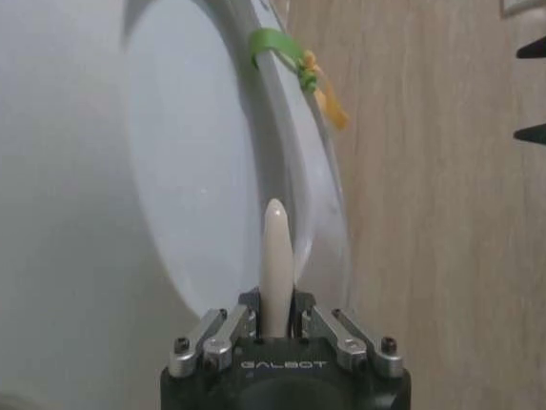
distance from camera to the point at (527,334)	50.0 centimeters
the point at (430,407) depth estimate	54.5 centimeters
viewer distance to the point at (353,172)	74.9 centimeters
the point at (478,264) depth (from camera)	56.0 centimeters
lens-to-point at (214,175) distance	32.5 centimeters
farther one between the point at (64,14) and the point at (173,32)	The point at (173,32)
